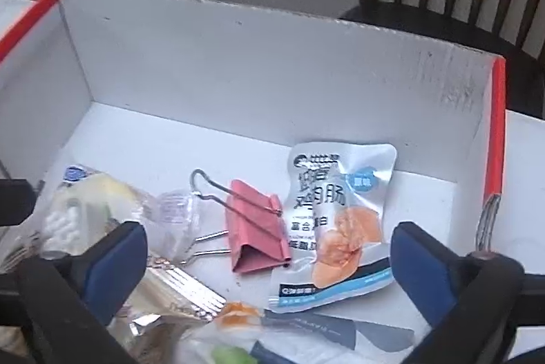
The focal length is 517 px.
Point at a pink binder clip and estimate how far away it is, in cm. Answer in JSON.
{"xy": [258, 223], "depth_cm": 28.4}
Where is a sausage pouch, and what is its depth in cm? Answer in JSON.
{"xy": [341, 213], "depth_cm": 28.9}
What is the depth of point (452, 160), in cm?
30.4
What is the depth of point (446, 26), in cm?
97.4
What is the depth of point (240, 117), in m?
0.341
